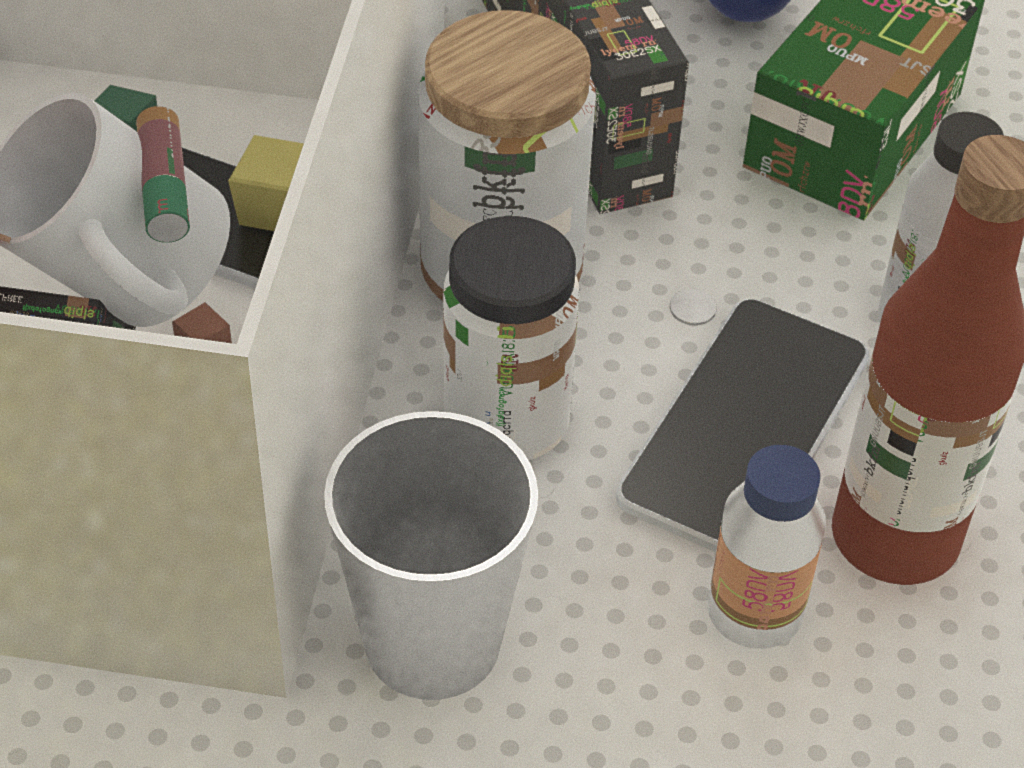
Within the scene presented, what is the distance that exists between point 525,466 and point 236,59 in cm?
38.6

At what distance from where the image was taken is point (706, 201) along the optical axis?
41.48 inches

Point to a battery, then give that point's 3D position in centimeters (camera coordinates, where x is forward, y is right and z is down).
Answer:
(163, 175), at (82.9, -14.6, -8.7)

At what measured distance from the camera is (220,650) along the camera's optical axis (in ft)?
2.714

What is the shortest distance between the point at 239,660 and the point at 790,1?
1.813 feet

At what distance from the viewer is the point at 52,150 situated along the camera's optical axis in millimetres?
877

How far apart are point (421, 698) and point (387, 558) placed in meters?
0.062

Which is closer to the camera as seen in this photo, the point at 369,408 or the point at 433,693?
the point at 433,693

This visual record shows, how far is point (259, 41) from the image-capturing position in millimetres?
1069

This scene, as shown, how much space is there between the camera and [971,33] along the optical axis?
3.514 feet

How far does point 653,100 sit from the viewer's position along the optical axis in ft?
3.264

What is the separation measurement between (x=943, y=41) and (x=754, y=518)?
0.348 m

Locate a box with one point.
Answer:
(858, 95)

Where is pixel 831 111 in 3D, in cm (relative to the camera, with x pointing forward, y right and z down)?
(100.9, 16.3, -13.9)

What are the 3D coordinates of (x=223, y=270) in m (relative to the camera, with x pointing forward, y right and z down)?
(0.998, -0.145, -0.057)

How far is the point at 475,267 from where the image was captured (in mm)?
861

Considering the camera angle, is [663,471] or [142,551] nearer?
[142,551]

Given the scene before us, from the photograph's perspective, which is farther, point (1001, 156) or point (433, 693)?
point (433, 693)

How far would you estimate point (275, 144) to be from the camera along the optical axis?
1.004m
